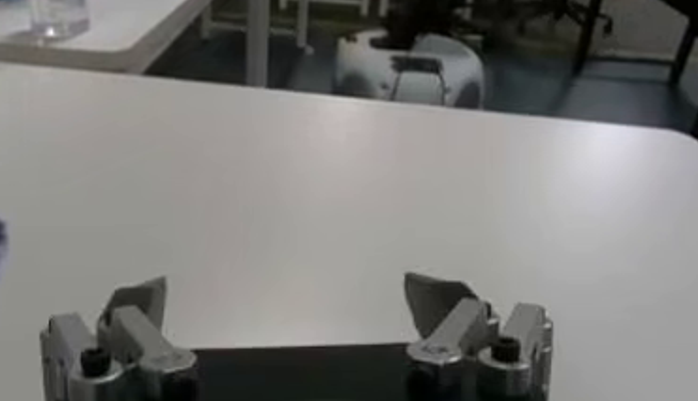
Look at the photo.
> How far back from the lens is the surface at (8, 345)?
31.4 centimetres
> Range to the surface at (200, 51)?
296.8 centimetres
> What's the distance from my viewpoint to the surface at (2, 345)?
31.4 centimetres
